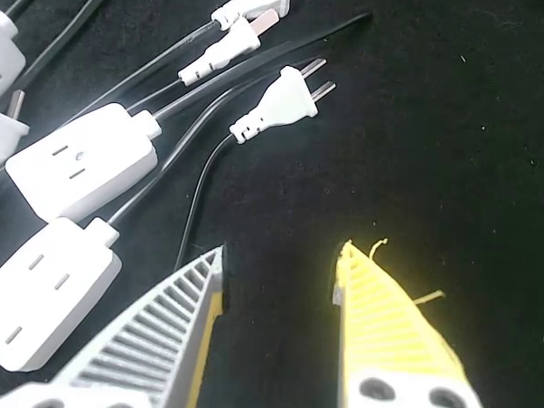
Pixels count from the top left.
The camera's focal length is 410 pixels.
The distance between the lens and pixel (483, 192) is 8 in.
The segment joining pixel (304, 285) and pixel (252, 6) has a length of 5 in.
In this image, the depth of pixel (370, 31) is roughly 9 in.
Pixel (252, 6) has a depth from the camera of 8 in.
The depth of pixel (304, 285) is 7 in.
